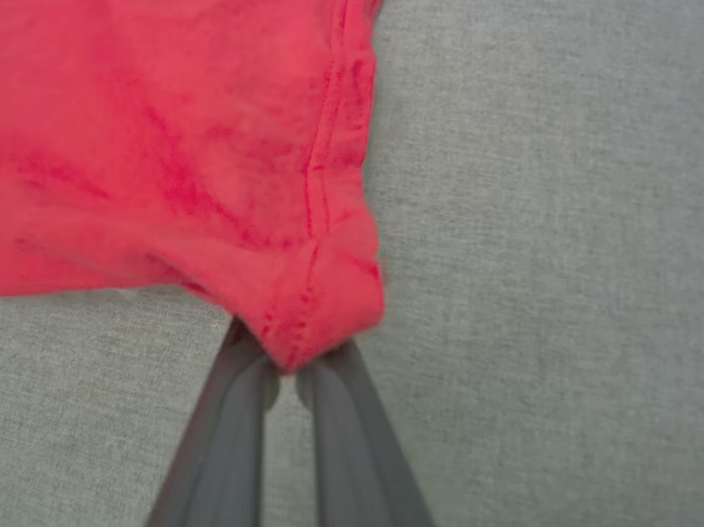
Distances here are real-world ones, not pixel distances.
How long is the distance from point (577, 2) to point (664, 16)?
3.7 centimetres

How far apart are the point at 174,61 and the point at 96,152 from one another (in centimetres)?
4.7

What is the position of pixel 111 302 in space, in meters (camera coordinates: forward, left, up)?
(0.152, 0.085, -0.014)

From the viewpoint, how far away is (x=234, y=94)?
166 mm

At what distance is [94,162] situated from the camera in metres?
0.159

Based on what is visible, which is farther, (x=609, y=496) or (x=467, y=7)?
(x=467, y=7)

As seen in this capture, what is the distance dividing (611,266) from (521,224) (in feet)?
0.108

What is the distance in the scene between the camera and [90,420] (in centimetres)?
14.5

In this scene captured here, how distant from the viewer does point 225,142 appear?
0.162m

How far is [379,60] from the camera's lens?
184 millimetres

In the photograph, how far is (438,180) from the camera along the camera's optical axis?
172 mm

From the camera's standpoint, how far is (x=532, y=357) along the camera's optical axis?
0.529 ft

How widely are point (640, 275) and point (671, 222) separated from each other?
2.4 centimetres

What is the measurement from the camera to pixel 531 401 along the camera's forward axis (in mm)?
159

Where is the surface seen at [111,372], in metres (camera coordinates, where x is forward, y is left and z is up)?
(0.148, 0.083, -0.038)

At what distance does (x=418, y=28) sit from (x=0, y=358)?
8.13 inches

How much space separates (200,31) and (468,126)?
0.368 feet

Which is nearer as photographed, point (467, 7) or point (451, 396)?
point (451, 396)

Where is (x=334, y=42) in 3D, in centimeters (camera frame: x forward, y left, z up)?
(17.7, 0.7, 8.7)

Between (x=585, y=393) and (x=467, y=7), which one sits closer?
(x=585, y=393)

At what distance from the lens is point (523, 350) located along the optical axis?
0.530ft
